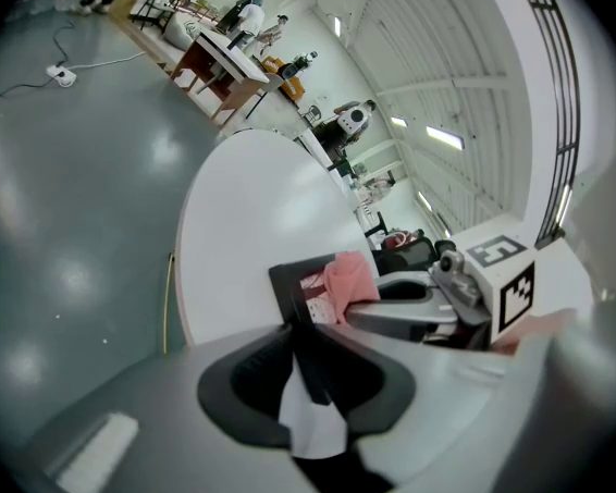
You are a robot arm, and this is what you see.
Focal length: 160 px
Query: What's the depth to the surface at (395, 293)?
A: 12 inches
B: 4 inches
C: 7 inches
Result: C
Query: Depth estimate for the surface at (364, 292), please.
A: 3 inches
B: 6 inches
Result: B
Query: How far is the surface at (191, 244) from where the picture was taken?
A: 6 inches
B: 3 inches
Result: B
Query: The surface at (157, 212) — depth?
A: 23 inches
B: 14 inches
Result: A
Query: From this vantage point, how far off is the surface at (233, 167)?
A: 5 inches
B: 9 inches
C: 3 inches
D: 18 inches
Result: A
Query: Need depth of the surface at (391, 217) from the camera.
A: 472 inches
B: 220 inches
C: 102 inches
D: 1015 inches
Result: B
